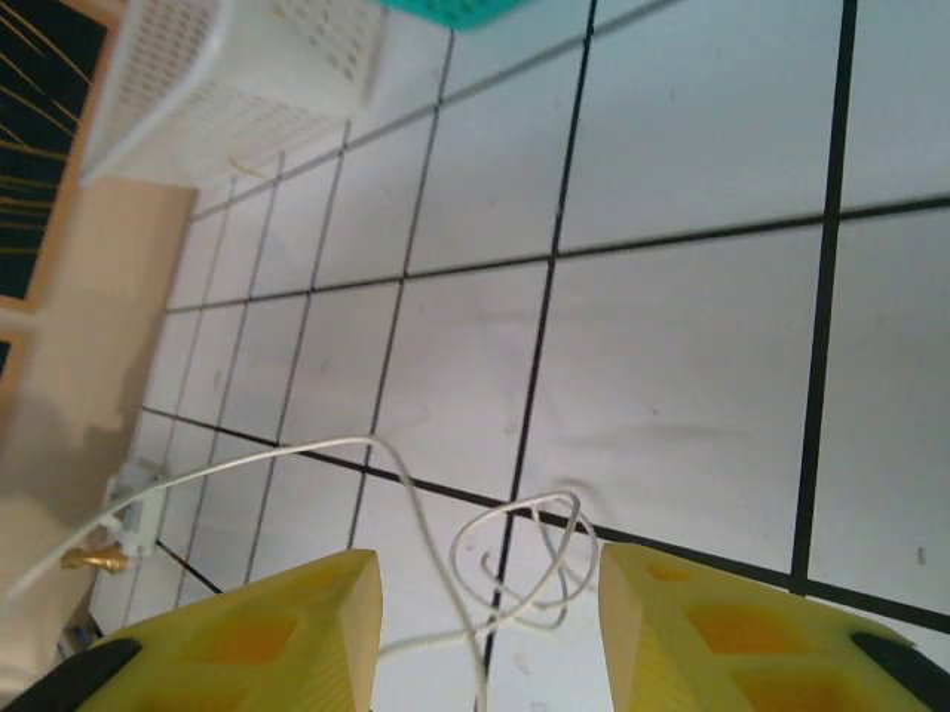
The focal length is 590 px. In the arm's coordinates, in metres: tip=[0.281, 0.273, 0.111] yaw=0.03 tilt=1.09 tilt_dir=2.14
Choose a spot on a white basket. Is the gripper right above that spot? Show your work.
White basket: pixel (218, 85)
Going straight down, the gripper lands at: (745, 586)
Error right in the image ≈ -0.188 m
Error up in the image ≈ 0.256 m
Image right, in the arm's axes = (cos(yaw), sin(yaw)) = (cos(0.03), sin(0.03)) = (1.000, 0.030)
Image up, in the arm's axes = (-sin(yaw), cos(yaw)) = (-0.030, 1.000)
Move = error right × image right + error up × image up = -0.188 × (1.000, 0.030) + 0.256 × (-0.030, 1.000) = (-0.196, 0.250) m
New position = tip + move = (0.281, 0.273) + (-0.196, 0.250) = (0.085, 0.523) m
Length of the move = √((-0.196)² + 0.250²) = 0.318 m
Lined up (within 0.02 m)? 0.318 ≥ 0.02, so no
